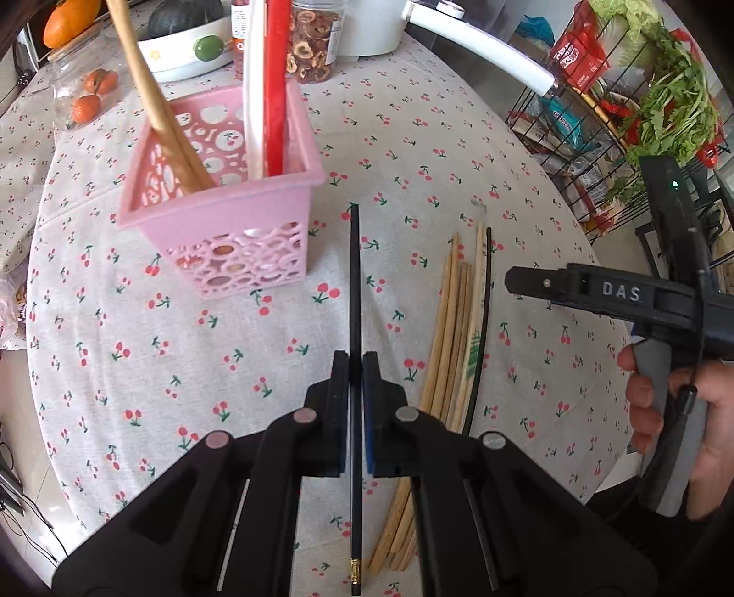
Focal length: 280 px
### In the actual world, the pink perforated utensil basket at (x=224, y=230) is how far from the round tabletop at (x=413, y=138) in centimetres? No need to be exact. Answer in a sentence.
The pink perforated utensil basket at (x=224, y=230) and the round tabletop at (x=413, y=138) sit about 22 centimetres from each other.

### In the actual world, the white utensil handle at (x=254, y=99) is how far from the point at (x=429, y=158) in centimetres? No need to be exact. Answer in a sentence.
The white utensil handle at (x=254, y=99) and the point at (x=429, y=158) sit about 18 centimetres from each other.

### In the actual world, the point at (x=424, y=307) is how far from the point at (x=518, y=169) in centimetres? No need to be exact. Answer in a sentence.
The point at (x=424, y=307) and the point at (x=518, y=169) sit about 22 centimetres from each other.

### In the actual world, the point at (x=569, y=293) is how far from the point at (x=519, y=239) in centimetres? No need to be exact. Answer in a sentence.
The point at (x=569, y=293) and the point at (x=519, y=239) sit about 13 centimetres from each other.

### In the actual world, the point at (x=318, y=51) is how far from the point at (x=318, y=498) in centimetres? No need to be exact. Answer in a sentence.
The point at (x=318, y=51) and the point at (x=318, y=498) sit about 38 centimetres from each other.

